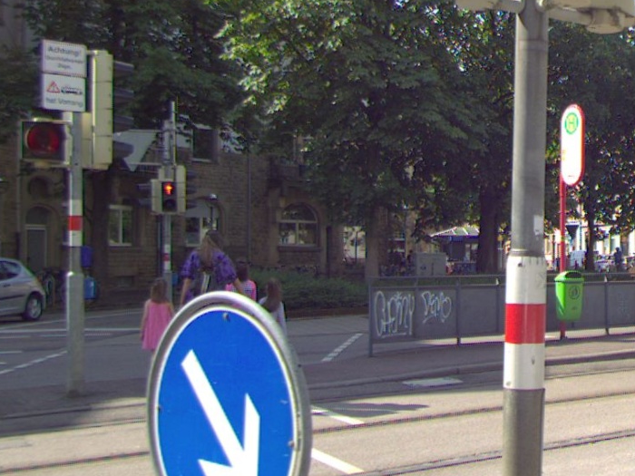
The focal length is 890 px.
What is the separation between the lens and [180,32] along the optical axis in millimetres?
34853

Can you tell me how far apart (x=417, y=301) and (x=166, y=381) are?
13.4ft

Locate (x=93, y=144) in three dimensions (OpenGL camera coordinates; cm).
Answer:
(-216, 90, -973)

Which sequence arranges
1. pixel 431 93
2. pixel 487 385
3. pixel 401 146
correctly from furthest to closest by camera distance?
1. pixel 401 146
2. pixel 431 93
3. pixel 487 385

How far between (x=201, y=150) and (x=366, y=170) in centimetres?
1716

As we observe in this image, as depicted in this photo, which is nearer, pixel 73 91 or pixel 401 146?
pixel 73 91

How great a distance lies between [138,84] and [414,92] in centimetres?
978

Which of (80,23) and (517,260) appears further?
(80,23)

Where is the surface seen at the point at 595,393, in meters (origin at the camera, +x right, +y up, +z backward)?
(2.65, -1.45, -8.23)

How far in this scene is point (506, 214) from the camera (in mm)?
45935

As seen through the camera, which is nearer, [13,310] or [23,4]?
[13,310]

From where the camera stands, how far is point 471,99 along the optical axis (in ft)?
76.3

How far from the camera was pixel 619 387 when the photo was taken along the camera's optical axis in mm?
8556

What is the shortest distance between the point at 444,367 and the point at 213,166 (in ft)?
101

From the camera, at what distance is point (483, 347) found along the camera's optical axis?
1138 cm

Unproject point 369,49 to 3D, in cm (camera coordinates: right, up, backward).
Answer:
(125, 424, -2110)

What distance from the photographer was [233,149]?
134 feet

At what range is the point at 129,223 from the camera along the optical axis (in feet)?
124

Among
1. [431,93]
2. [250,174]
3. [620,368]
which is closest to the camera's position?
[620,368]

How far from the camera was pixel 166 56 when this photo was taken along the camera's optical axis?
92.5ft

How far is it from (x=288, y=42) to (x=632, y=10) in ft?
69.9

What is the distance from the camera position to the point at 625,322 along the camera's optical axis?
14.2m

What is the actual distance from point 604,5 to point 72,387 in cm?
774
